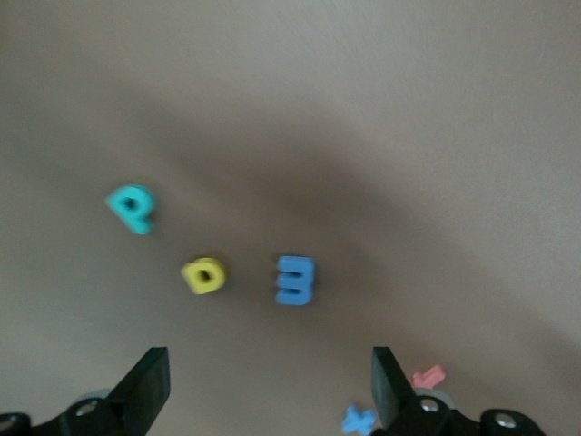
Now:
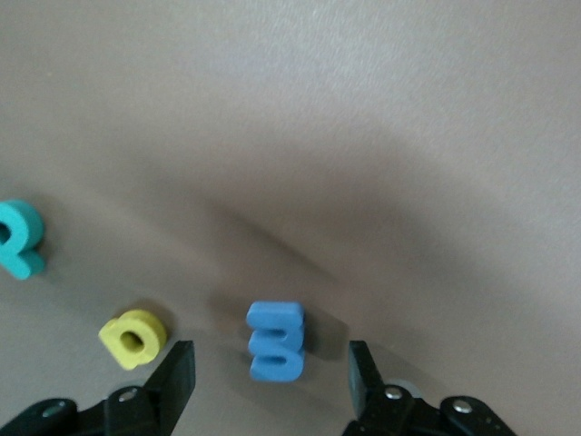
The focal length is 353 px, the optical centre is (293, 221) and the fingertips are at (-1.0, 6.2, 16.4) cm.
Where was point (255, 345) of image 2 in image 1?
[281, 282]
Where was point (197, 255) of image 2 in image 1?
[249, 224]
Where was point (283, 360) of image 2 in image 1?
[299, 291]
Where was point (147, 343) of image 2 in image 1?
[214, 278]
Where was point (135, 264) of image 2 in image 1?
[211, 228]
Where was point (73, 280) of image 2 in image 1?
[170, 236]
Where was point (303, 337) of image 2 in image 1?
[313, 278]
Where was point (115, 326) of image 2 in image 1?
[195, 266]
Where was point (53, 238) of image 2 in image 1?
[160, 210]
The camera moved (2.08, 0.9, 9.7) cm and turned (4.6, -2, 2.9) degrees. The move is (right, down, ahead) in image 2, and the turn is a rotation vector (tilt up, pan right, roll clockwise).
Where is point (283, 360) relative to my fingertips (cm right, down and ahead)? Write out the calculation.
In image 1: (299, 291)
Lens distortion: small
With the camera's turn undone = (299, 291) rotated by (-4.6, 2, -2.9) degrees = (316, 320)
Shift in y = 320 − 360 = -40 px
Pixels from centre = 320 − 221 = 99 px
Depth = (focal length × move down − pixels from centre × move ahead) ÷ shift = (353 × 0.9 − 99 × 9.7) ÷ (-40) = (317.7 − 960.3) ÷ (-40) = -642.6 ÷ (-40) = 16.1 cm
Right of the camera = (x − centre x) × depth ÷ focal length = (283 − 293) × 16.1 ÷ 353 = -0.5 cm
Down from the camera = (y − centre y) × depth ÷ focal length = (360 − 221) × 16.1 ÷ 353 = 6.3 cm
Offset = (right, down, depth) − fingertips = (-0.5, 6.3, 16.1) − (-1.0, 6.2, 16.4) = (0.5, 0.1, -0.3) cm
Would the fingertips close on that exact spot? yes
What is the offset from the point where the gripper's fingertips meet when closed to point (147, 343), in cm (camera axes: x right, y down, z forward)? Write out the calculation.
In image 1: (214, 278)
Lens distortion: small
With the camera's turn undone = (214, 278) rotated by (-4.6, 2, -2.9) degrees = (229, 311)
Shift in x = 229 − 147 = 82 px
Pixels from centre = 229 − 293 = -64 px
Depth = (focal length × move right − pixels from centre × move ahead) ÷ shift = (353 × 2.08 − (-64) × 9.7) ÷ 82 = (734.24 − (-620.8)) ÷ 82 = 1355.04 ÷ 82 = 16.5 cm
Right of the camera = (x − centre x) × depth ÷ focal length = (147 − 293) × 16.5 ÷ 353 = -6.8 cm
Down from the camera = (y − centre y) × depth ÷ focal length = (343 − 221) × 16.5 ÷ 353 = 5.7 cm
Offset = (right, down, depth) − fingertips = (-6.8, 5.7, 16.5) − (-1.0, 6.2, 16.4) = (-5.8, -0.5, 0.1) cm
Would the fingertips close on that exact spot? no
